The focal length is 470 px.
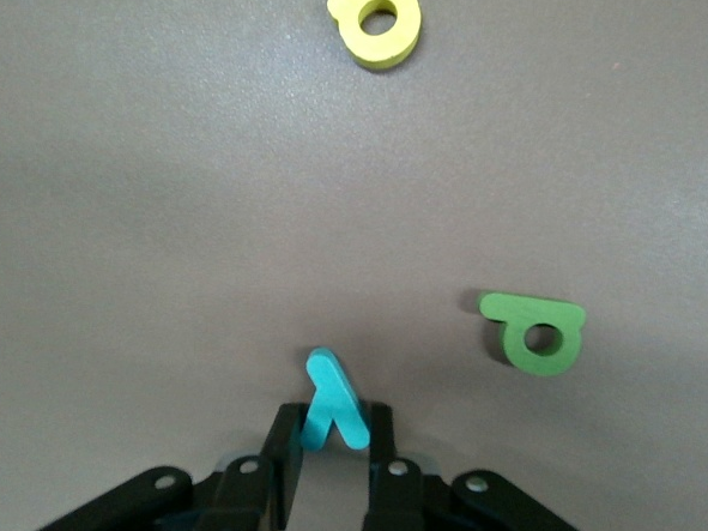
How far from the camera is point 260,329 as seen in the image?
0.158m

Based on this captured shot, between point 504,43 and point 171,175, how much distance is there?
0.115 meters

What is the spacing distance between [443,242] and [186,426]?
110 millimetres

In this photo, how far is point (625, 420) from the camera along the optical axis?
0.149 metres

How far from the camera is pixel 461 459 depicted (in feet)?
0.509

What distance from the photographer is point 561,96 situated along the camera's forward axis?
5.55 inches

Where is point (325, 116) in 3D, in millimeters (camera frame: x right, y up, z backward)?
(-9, 48, -149)

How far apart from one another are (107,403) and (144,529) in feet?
0.260

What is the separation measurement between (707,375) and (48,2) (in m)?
0.246

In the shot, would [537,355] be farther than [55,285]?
No

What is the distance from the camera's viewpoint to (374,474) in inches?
4.82

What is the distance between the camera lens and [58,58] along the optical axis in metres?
0.155

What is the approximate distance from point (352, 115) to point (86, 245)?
0.331 feet

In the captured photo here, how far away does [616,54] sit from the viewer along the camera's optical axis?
0.138 metres

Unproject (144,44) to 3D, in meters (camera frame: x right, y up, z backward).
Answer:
(-0.068, 0.072, -0.152)

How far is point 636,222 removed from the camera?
142mm

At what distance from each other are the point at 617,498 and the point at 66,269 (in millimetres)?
203

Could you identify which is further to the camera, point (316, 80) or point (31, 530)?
point (31, 530)

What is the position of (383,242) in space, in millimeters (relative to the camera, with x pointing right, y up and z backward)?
(10, 7, -151)

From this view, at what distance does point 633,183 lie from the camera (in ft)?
0.464

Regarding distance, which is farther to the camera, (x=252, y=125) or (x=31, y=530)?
(x=31, y=530)
